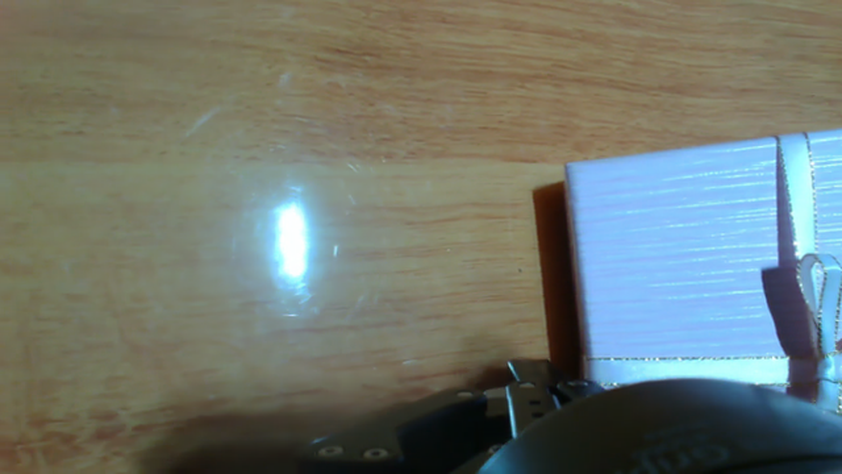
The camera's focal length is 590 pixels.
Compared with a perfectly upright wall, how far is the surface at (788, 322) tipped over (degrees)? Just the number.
24
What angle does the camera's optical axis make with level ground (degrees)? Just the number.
73
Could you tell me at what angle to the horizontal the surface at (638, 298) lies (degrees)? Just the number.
30
